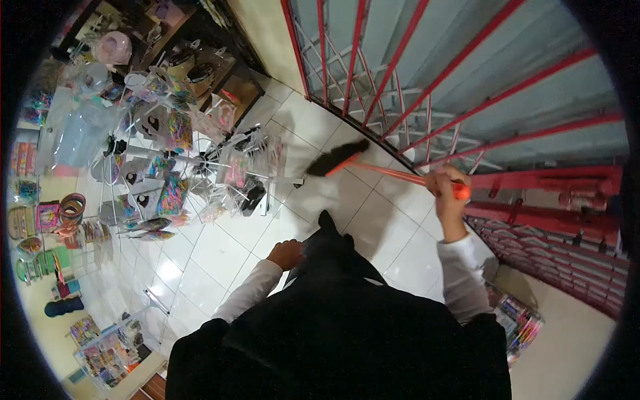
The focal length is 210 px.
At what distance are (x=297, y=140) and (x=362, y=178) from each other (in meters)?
0.466

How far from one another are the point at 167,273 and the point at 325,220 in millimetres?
1464

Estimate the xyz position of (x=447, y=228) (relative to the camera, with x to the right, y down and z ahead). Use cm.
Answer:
(20.4, 3.4, 28.5)

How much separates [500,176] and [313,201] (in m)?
0.996

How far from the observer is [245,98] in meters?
1.141

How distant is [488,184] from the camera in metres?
0.640

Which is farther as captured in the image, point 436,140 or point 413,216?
point 413,216

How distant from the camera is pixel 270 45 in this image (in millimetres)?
750

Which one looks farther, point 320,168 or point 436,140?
point 320,168

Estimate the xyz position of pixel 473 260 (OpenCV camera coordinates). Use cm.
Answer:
(26.5, 9.4, 27.8)

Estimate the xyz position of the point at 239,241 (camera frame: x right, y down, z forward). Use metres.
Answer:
(-0.547, 0.227, 1.274)

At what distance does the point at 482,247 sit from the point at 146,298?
9.901 feet

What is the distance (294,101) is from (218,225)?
37.75 inches

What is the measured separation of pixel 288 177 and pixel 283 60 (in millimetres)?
694

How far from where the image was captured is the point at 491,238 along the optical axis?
1087 mm

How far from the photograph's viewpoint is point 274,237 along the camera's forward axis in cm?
125.8

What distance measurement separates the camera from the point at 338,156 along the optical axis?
119.0cm

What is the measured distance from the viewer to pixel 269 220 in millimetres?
1255

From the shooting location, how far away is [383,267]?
1213 mm

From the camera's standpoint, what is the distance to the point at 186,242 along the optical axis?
1.295m
